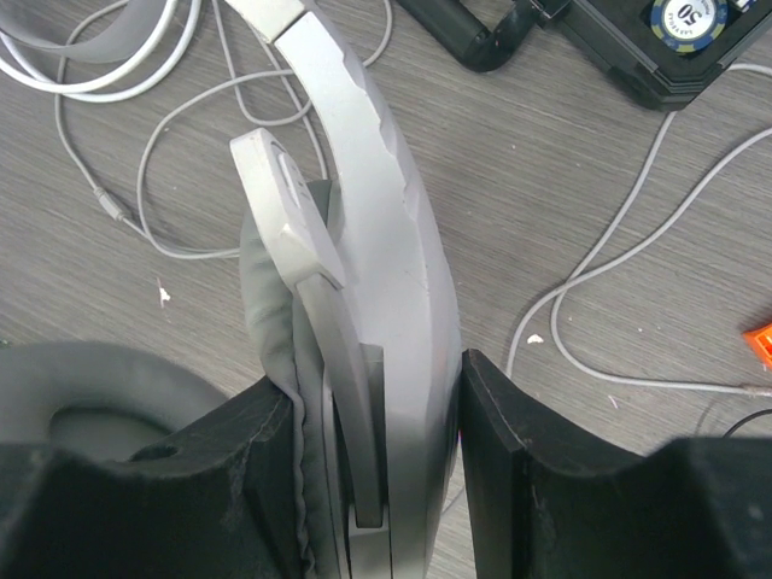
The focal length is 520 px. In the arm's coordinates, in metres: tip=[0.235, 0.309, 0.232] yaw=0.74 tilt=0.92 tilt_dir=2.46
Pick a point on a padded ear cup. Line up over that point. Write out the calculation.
Padded ear cup: at (274, 316)
Going straight down, the gripper lands at: (390, 359)
Gap right in the image ≈ -0.015 m
Gap up in the image ≈ 0.013 m
Image right, in the arm's axes = (cos(yaw), sin(yaw)) = (cos(0.74), sin(0.74)) = (0.738, 0.674)
Image up, in the arm's axes = (-sin(yaw), cos(yaw)) = (-0.674, 0.738)
Move = gap right · image right + gap up · image up = -0.015 · (0.738, 0.674) + 0.013 · (-0.674, 0.738) = (-0.020, -0.001) m
Goal = tip + move = (0.235, 0.309) + (-0.020, -0.001) = (0.215, 0.308) m
Length of the move = √((-0.020)² + (-0.001)²) = 0.02002 m
Lined up before the move (within 0.02 m)? 0.02002 ≥ 0.02, so no
